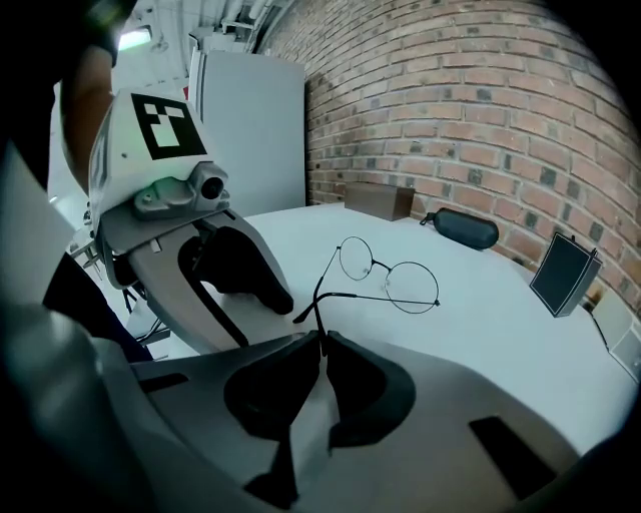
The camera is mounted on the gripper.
Prompt: Which sits closer to the camera, the surface at [443, 244] or the surface at [260, 314], in this frame?
Response: The surface at [260, 314], by the look of it.

Prompt: At which pixel can you see any lenses, and how far away, in cm?
Response: [392, 277], 20.1 cm

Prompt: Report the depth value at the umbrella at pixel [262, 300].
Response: I can't spot any umbrella.

Prompt: Between the surface at [310, 194] and the surface at [239, 156], what's closest to the camera?
Response: The surface at [239, 156] is closer to the camera.

